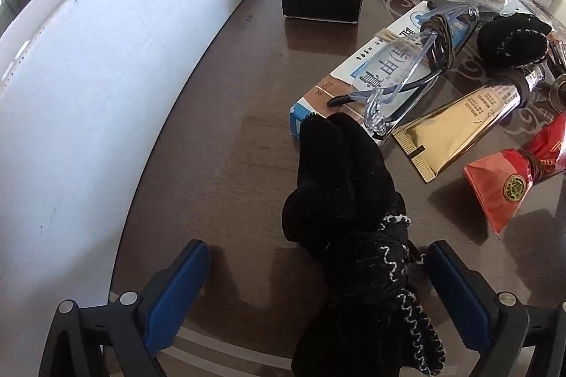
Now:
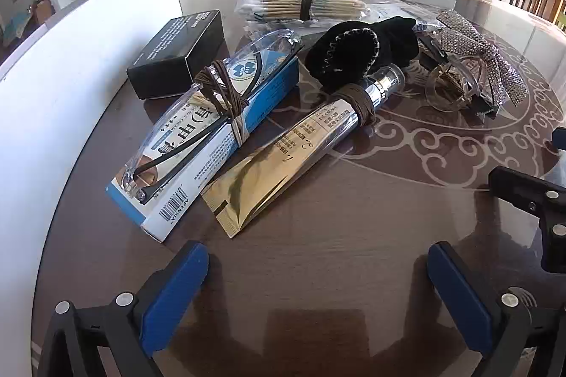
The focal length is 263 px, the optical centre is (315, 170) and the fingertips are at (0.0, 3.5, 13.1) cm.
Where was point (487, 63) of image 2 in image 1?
out of view
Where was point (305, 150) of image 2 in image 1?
[489, 118]
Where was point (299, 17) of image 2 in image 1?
out of view
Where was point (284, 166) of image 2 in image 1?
[473, 126]
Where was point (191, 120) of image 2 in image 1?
[391, 57]
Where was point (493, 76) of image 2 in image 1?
out of view
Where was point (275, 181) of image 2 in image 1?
[466, 138]
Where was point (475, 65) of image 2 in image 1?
out of view
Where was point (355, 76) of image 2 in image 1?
[516, 64]
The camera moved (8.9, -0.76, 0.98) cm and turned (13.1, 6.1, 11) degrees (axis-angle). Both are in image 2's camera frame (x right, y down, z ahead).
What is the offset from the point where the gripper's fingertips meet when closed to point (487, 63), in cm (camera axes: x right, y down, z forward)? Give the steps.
Match in image 1: out of view, so can't triangulate
Depth by eye ≈ 14.3 cm
Right of the camera ≈ 12.0 cm
Down from the camera ≈ -7.4 cm
Offset = (right, down, depth) - fingertips = (12.0, -7.4, 14.3) - (0.0, 3.5, 13.1) = (12.0, -10.9, 1.2) cm
Between the fingers? no
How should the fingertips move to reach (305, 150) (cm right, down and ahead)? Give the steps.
Match in image 1: (489, 118)
Lens distortion: too large to triangulate
Depth by eye ≈ 13.4 cm
Right of the camera = (x - centre x) × depth / focal length = (305 - 315) × 13.4 / 263 = -0.5 cm
Down from the camera = (y - centre y) × depth / focal length = (150 - 170) × 13.4 / 263 = -1.0 cm
Offset = (right, down, depth) - fingertips = (-0.5, -1.0, 13.4) - (0.0, 3.5, 13.1) = (-0.5, -4.5, 0.3) cm
Between the fingers? no
